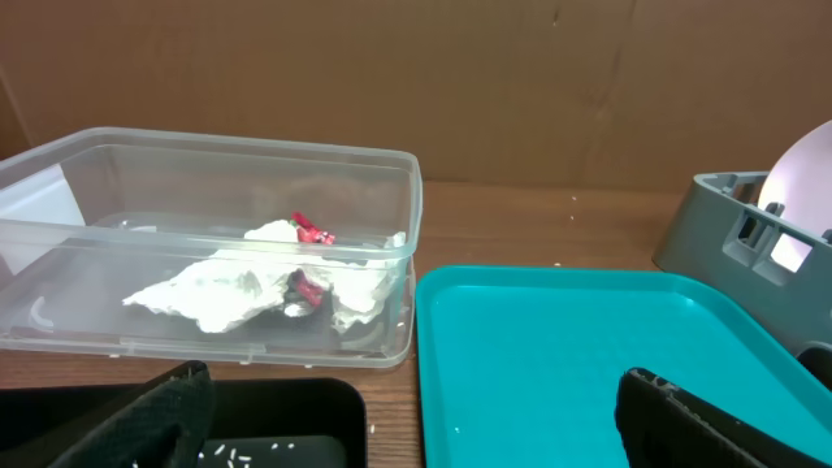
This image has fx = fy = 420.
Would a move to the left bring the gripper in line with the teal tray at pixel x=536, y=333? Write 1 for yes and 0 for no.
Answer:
0
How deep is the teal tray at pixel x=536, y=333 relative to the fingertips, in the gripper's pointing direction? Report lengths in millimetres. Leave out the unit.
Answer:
210
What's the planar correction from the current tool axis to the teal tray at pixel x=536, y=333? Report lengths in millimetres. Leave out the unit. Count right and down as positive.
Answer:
(100, 157)
